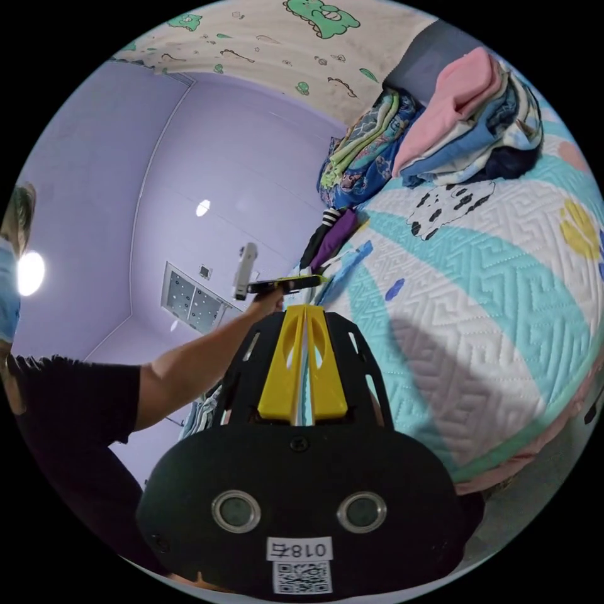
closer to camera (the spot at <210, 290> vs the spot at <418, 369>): The spot at <418, 369>
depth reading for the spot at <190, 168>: 130 cm
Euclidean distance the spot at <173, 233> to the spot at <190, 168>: 81 cm
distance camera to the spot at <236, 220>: 161 cm
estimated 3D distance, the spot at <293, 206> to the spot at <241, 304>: 133 cm
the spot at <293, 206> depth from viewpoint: 151 cm
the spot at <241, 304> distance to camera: 218 cm
